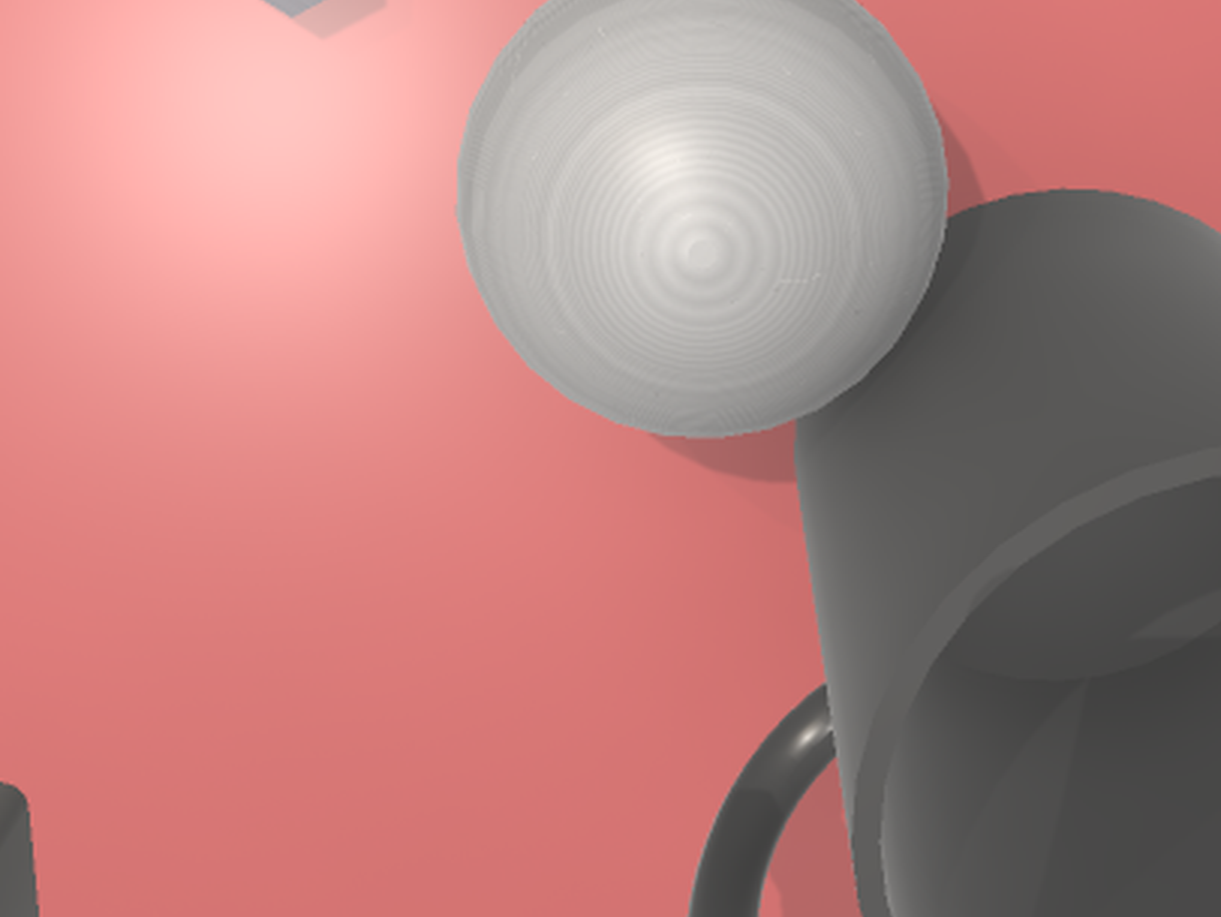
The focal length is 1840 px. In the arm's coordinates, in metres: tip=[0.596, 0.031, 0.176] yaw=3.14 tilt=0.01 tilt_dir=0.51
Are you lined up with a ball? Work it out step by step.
Ball: pixel (702, 190)
Going straight down, the gripper lands at: (679, 273)
Gap right in the image ≈ 0.003 m
Gap up in the image ≈ 0.010 m
Image right, in the arm's axes = (cos(yaw), sin(yaw)) = (cos(3.14), sin(3.14)) = (-1.000, 0.002)
Image up, in the arm's axes = (-sin(yaw), cos(yaw)) = (-0.002, -1.000)
Move = gap right * image right + gap up * image up = 0.003 * (-1.000, 0.002) + 0.010 * (-0.002, -1.000) = (-0.003, -0.010) m
New position = tip + move = (0.596, 0.031) + (-0.003, -0.010) = (0.593, 0.021) m
Length of the move = sqrt((-0.003)^2 + (-0.010)^2) = 0.010 m
Lined up (within 0.02 m)? 0.010 < 0.02, so yes
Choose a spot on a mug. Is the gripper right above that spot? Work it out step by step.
Mug: pixel (1156, 632)
Going straight down, the gripper lands at: (679, 273)
Gap right in the image ≈ 0.078 m
Gap up in the image ≈ -0.078 m
Image right, in the arm's axes = (cos(yaw), sin(yaw)) = (cos(3.14), sin(3.14)) = (-1.000, 0.002)
Image up, in the arm's axes = (-sin(yaw), cos(yaw)) = (-0.002, -1.000)
Move = gap right * image right + gap up * image up = 0.078 * (-1.000, 0.002) + (-0.078) * (-0.002, -1.000) = (-0.078, 0.078) m
New position = tip + move = (0.596, 0.031) + (-0.078, 0.078) = (0.518, 0.109) m
Length of the move = sqrt((-0.078)^2 + 0.078^2) = 0.110 m
Lined up (within 0.02 m)? 0.110 >= 0.02, so no
